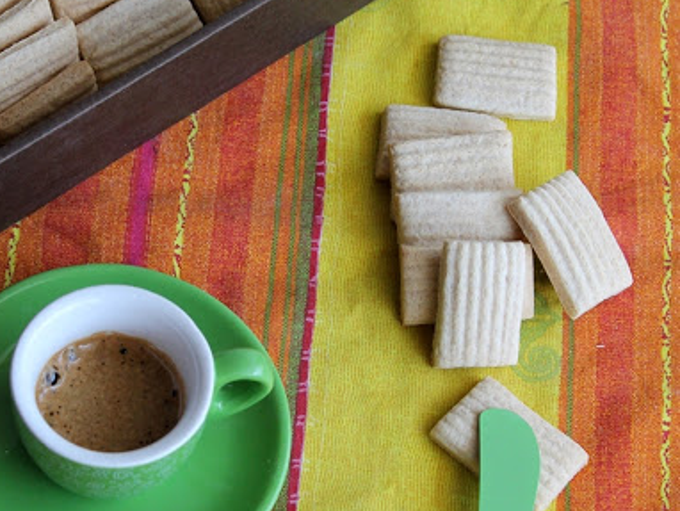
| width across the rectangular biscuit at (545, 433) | 3.2 centimeters |
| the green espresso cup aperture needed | 7.3 centimeters |
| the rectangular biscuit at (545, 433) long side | 5.6 centimeters |
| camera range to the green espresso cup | 73.5 centimeters |
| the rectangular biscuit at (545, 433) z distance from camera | 80.7 centimeters |
